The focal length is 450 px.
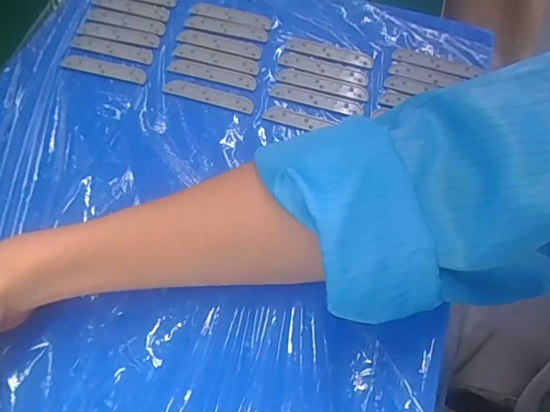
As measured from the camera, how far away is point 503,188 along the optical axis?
0.215 metres

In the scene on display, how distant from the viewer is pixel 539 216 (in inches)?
8.02

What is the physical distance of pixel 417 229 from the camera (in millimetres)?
231

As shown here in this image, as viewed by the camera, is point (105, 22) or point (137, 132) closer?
point (137, 132)

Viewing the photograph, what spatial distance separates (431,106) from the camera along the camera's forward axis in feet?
0.814

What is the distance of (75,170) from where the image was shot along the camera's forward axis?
34.5cm

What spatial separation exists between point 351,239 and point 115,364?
0.166 meters

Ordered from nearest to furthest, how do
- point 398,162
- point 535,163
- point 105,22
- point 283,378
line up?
point 535,163 → point 398,162 → point 283,378 → point 105,22

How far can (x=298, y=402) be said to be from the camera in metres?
0.261

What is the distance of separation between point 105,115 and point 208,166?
0.101m

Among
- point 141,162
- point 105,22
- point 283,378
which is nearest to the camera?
point 283,378

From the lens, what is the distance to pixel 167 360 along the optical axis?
27.7 cm

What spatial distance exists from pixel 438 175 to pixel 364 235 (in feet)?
0.187

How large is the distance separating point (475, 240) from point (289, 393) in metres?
0.137

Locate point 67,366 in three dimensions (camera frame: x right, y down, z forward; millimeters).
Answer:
(-125, 97, 278)

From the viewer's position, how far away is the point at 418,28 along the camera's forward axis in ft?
1.312

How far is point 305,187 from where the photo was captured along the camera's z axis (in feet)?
0.731

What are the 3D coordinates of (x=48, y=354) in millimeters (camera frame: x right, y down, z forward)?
(-137, 90, 281)

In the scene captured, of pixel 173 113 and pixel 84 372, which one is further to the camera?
pixel 173 113

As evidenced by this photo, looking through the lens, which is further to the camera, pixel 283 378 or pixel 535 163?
pixel 283 378

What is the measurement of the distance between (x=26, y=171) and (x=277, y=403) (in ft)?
0.812

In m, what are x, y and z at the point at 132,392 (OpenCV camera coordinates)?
(-0.084, 0.111, 0.271)

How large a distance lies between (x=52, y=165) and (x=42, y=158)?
0.011 m
